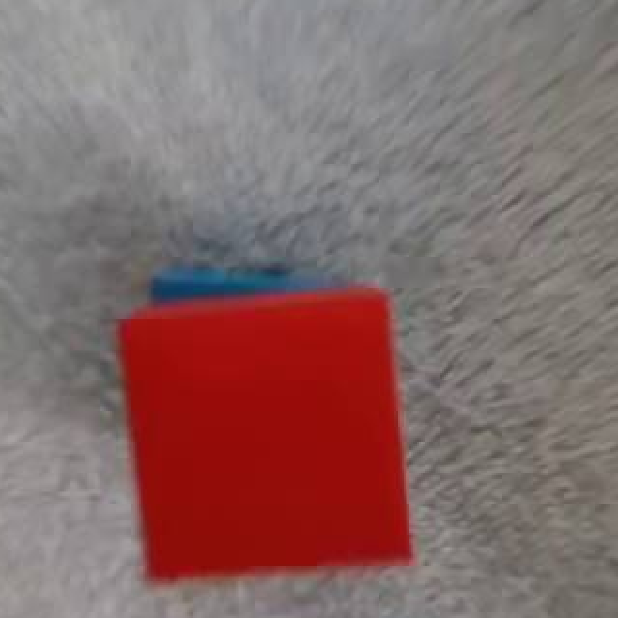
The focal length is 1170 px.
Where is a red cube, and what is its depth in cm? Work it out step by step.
Location: (263, 398)
Opposite edges: (252, 297), (278, 569)
Span in the image = √((278 - 252)² + (569 - 297)²) = 273 px
Real span ≈ 4.1 cm
Depth = focal length · real span / span in the image = 1170 · 4.1 / 273 = 17.6 cm
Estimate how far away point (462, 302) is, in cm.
22.6
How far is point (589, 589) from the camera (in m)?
0.229
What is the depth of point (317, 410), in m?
0.178
